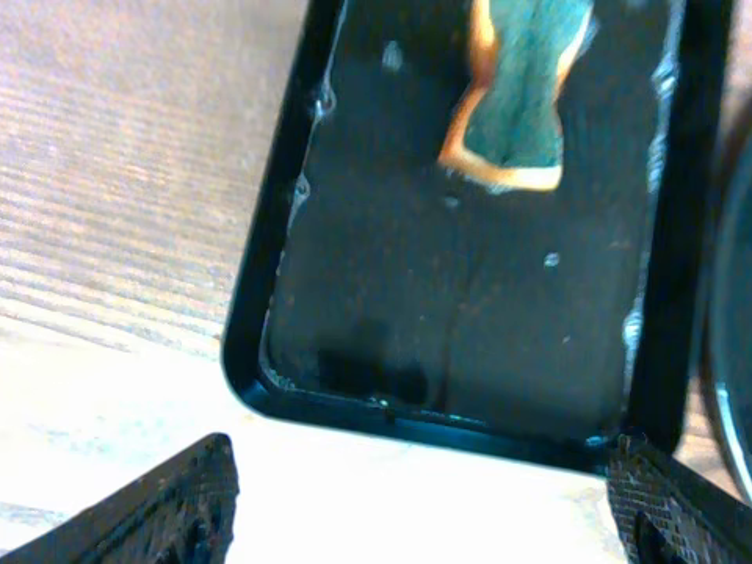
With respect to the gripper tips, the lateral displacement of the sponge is 0.034 meters right.
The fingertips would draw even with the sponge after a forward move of 0.153 meters.
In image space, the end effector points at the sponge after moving up.
